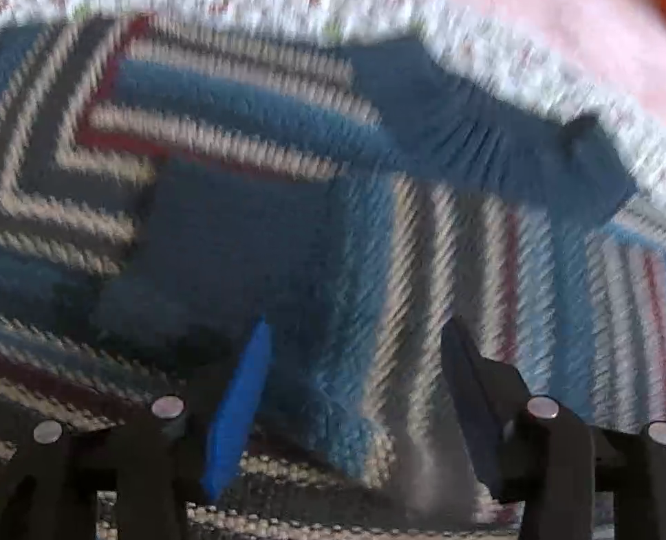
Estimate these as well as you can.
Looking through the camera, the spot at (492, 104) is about 8.1 inches away.
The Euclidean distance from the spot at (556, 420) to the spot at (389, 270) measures 3.9 inches.
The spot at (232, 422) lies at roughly 3.4 inches from the camera.
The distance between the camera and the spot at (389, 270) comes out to 6.4 inches.
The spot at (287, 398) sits 5.6 inches from the camera.
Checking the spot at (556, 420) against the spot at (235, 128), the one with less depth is the spot at (556, 420).
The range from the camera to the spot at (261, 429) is 5.4 inches.
